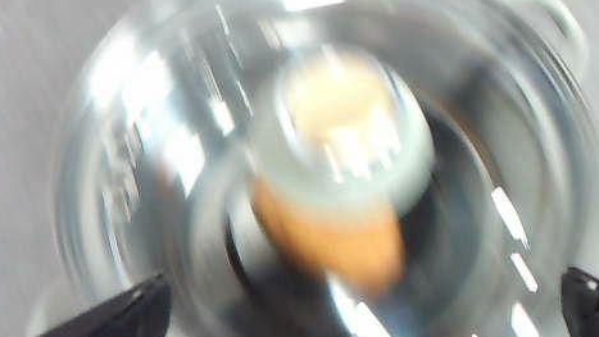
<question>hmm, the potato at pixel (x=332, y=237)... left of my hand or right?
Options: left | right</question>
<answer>left</answer>
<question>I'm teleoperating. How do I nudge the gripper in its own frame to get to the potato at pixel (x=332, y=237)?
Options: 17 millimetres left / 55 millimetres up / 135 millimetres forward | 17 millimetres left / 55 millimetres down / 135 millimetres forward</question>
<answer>17 millimetres left / 55 millimetres down / 135 millimetres forward</answer>
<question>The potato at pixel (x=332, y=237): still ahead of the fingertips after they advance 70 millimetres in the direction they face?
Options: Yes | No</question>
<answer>Yes</answer>
